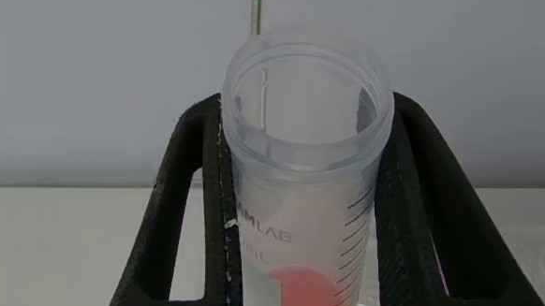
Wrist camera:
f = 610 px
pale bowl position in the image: not in this picture
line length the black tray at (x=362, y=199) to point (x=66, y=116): black tray not found
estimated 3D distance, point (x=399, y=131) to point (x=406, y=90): 20.7 cm
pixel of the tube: (x=301, y=217)
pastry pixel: not in this picture
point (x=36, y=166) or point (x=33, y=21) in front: point (x=33, y=21)
